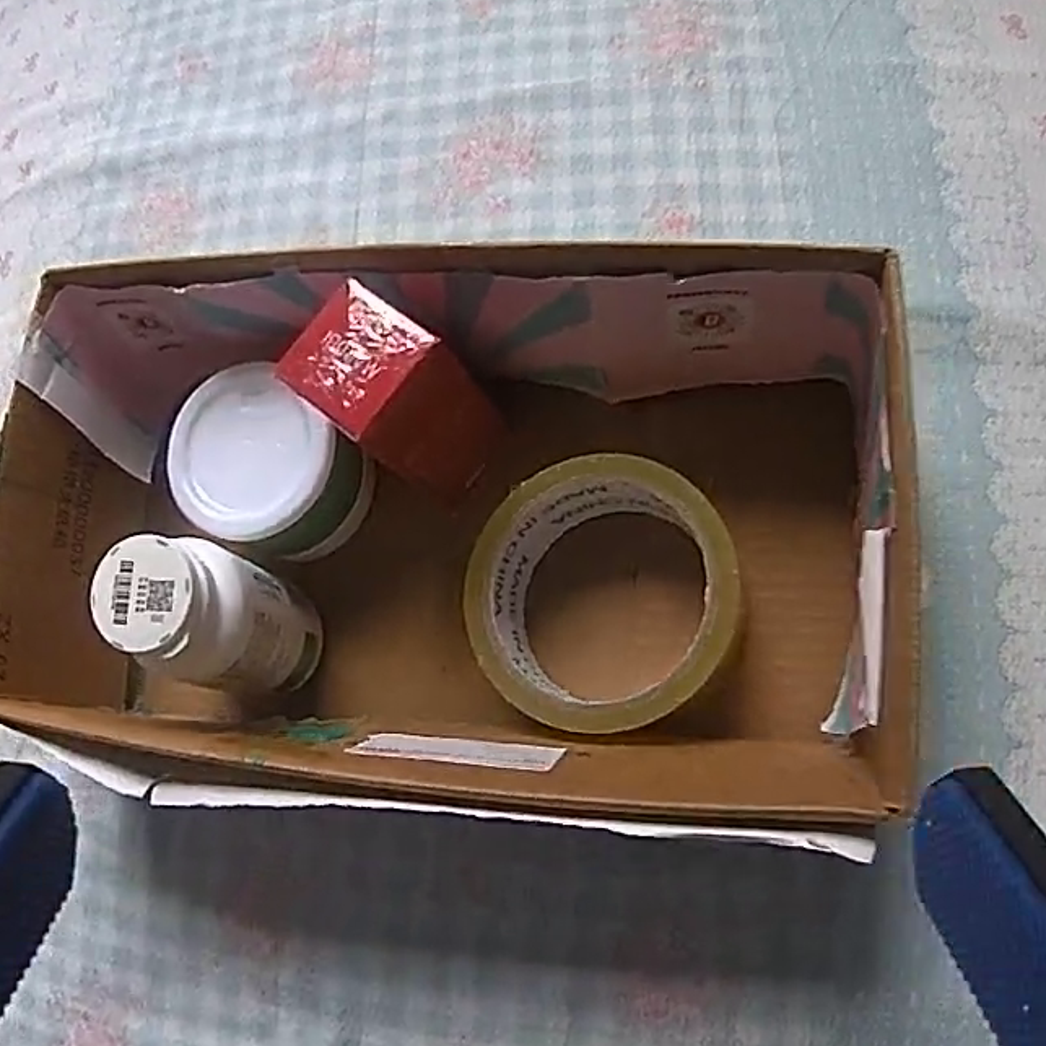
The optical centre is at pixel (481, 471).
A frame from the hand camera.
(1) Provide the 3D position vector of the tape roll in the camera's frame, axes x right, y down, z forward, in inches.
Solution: (1.7, 1.4, 14.6)
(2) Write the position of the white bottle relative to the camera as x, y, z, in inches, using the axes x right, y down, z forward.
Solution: (-3.6, 1.4, 11.8)
